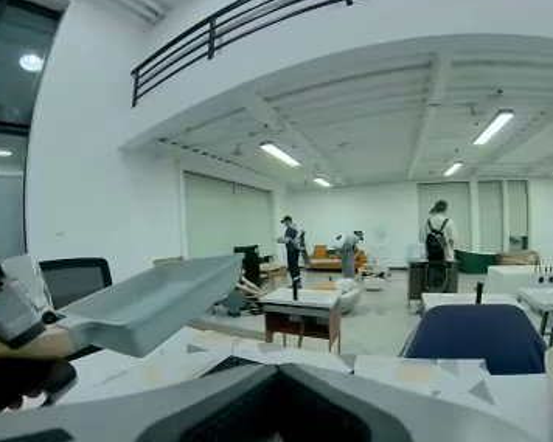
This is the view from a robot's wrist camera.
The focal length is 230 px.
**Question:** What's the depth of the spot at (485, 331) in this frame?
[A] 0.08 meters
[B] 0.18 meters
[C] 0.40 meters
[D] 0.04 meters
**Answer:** C

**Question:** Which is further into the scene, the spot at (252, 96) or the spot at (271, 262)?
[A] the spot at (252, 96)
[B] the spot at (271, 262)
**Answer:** B

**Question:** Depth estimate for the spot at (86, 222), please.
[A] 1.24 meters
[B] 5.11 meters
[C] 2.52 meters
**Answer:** C

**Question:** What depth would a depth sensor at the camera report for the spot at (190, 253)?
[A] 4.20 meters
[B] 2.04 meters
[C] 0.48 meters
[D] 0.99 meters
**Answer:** A

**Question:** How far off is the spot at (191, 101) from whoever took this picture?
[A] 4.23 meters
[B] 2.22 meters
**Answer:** B

